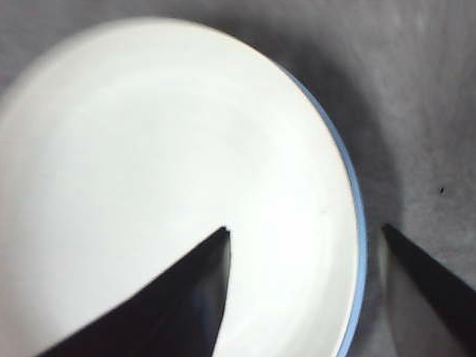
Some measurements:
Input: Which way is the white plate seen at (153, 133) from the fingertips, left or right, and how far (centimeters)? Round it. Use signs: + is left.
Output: 8
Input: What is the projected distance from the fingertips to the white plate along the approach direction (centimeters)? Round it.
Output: 13
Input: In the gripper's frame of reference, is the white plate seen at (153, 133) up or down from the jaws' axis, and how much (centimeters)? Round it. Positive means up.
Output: -2
